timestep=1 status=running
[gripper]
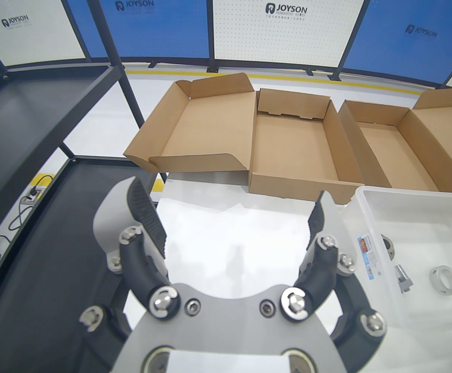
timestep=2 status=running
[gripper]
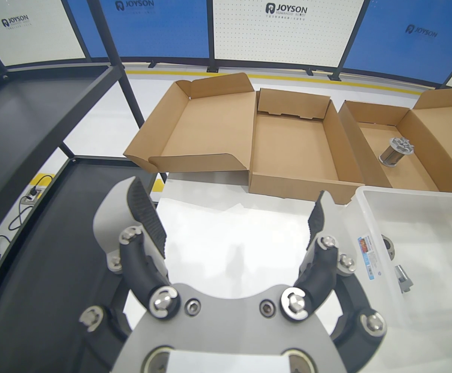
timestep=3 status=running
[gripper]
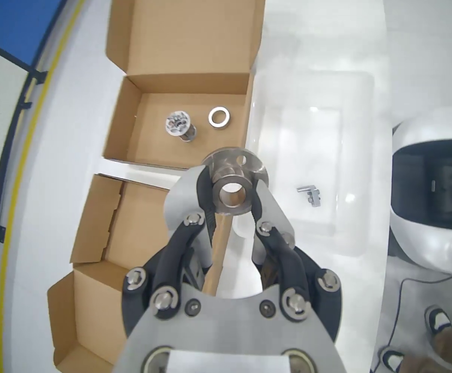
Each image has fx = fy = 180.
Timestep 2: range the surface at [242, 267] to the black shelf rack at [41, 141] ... 14 inches.
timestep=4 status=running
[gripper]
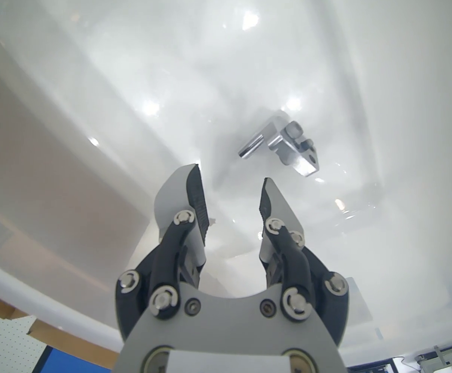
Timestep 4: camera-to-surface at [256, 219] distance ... 7 inches.
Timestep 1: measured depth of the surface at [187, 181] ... 16 inches.
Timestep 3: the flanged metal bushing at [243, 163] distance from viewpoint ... 5 inches.
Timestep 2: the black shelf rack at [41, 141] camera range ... 9 inches.
